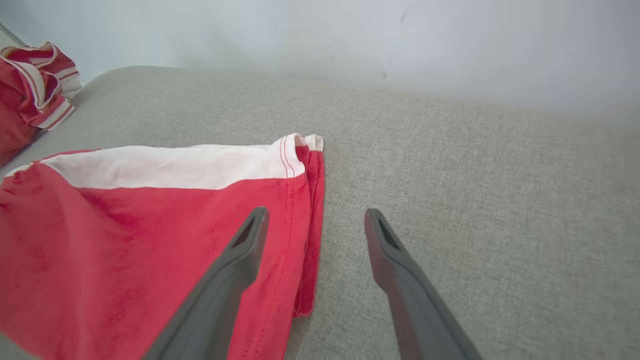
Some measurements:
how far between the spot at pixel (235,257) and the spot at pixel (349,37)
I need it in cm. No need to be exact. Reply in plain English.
Taking depth into account, the spot at pixel (235,257) and the spot at pixel (349,37) are 37 cm apart.
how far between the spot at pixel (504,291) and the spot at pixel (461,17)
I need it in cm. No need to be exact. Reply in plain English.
Taking depth into account, the spot at pixel (504,291) and the spot at pixel (461,17) are 29 cm apart.
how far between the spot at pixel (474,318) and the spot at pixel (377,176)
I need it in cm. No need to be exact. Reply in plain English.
Taking depth into account, the spot at pixel (474,318) and the spot at pixel (377,176) are 11 cm apart.
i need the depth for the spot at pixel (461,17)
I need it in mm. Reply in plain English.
The camera sees the spot at pixel (461,17) at a depth of 273 mm.
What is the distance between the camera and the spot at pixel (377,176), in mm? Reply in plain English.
Measured from the camera, the spot at pixel (377,176) is 191 mm away.
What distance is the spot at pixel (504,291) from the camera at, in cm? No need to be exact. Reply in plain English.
Seen from the camera, the spot at pixel (504,291) lies at a depth of 14 cm.
